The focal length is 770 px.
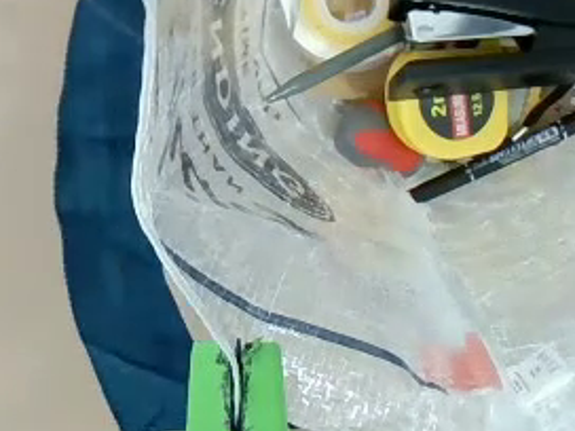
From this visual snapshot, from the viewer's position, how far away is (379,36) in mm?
357

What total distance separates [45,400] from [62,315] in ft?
0.19

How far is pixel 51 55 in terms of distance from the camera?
377 millimetres

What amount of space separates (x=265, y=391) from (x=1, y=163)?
11.79 inches

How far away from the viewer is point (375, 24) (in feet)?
1.19

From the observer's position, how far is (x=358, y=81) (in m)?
0.38

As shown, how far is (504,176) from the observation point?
0.38 m

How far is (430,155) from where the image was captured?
1.225 feet

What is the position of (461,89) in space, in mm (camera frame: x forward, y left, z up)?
(343, -80, 58)

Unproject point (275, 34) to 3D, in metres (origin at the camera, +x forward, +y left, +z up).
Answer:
(0.367, 0.005, 0.088)

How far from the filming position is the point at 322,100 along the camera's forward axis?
38.3cm

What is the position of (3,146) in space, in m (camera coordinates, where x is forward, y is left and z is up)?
(0.387, 0.151, 0.037)

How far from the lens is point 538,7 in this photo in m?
0.32

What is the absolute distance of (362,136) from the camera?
38.3 centimetres

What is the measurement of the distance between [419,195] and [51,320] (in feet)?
0.70
